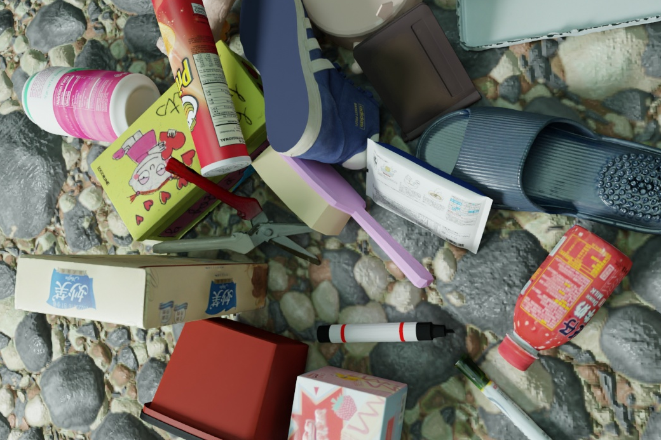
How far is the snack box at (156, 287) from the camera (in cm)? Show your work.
Edges: (14, 292), (266, 292)
True span ≈ 26.1 cm
Span in the image = 266 − 14 = 252 px
Focal length ≈ 580 px
Depth = focal length × true span / span in the image = 580 × 26.1 / 252 = 60.1 cm
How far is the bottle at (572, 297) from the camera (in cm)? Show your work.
Edges: (605, 241), (509, 364)
True span ≈ 14.1 cm
Span in the image = √((605 − 509)² + (364 − 241)²) = 156 px
Depth = focal length × true span / span in the image = 580 × 14.1 / 156 = 52.4 cm
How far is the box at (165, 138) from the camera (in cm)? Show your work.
Edges: (117, 214), (259, 77)
True span ≈ 22.9 cm
Span in the image = √((259 − 117)² + (214 − 77)²) = 197 px
Depth = focal length × true span / span in the image = 580 × 22.9 / 197 = 67.4 cm
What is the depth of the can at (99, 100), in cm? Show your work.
Edges: (24, 84), (158, 97)
True span ≈ 17.1 cm
Span in the image = √((158 − 24)² + (97 − 84)²) = 135 px
Depth = focal length × true span / span in the image = 580 × 17.1 / 135 = 73.5 cm
